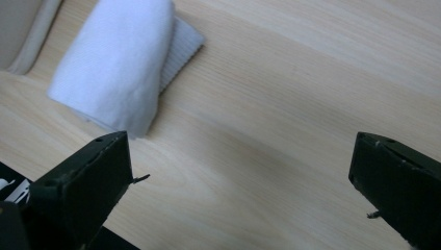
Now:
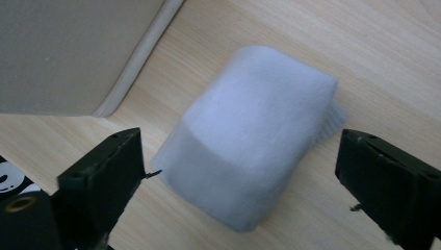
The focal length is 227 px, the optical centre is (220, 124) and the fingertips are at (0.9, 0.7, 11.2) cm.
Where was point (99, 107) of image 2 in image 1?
[12, 63]
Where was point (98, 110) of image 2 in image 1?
[12, 66]
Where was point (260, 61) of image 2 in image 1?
out of view
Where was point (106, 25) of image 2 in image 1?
out of view
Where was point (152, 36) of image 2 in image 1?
[53, 1]
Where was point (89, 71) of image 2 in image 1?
out of view
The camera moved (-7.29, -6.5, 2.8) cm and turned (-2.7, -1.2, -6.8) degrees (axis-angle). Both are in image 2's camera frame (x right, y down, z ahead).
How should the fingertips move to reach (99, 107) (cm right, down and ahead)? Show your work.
Match in image 1: (12, 63)
Lens distortion: small
Corrected for the turn = (12, 63) rotated by (2.7, 1.2, 6.8) degrees = (27, 29)
Parallax in y = 29 - 107 = -78 px
Pixels from centre = 29 - 124 = -95 px
Depth = (focal length * move down - pixels from centre * move ahead) / parallax = (227 * (-6.5) - (-95) * 2.8) / (-78) = (-1475.5 - (-266)) / (-78) = -1209.5 / (-78) = 15.5 cm
Right of the camera = (x - centre x) * depth / focal length = (99 - 220) * 15.5 / 227 = -8.3 cm
Down from the camera = (y - centre y) * depth / focal length = (107 - 124) * 15.5 / 227 = -1.2 cm
From the fingertips = (right, down, depth) - fingertips = (-8.3, -1.2, 15.5) - (0.9, 0.7, 11.2) = (-9.2, -1.9, 4.3) cm
Between the fingers? no
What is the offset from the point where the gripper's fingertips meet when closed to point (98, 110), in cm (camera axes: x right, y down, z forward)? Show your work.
Match in image 1: (12, 66)
Lens distortion: small
Corrected for the turn = (12, 66) rotated by (2.7, 1.2, 6.8) degrees = (26, 32)
Parallax in y = 32 - 110 = -78 px
Pixels from centre = 32 - 124 = -92 px
Depth = (focal length * move down - pixels from centre * move ahead) / parallax = (227 * (-6.5) - (-92) * 2.8) / (-78) = (-1475.5 - (-257.6)) / (-78) = -1217.9 / (-78) = 15.6 cm
Right of the camera = (x - centre x) * depth / focal length = (98 - 220) * 15.6 / 227 = -8.4 cm
Down from the camera = (y - centre y) * depth / focal length = (110 - 124) * 15.6 / 227 = -1.0 cm
From the fingertips = (right, down, depth) - fingertips = (-8.4, -1.0, 15.6) - (0.9, 0.7, 11.2) = (-9.3, -1.7, 4.4) cm
Between the fingers? no
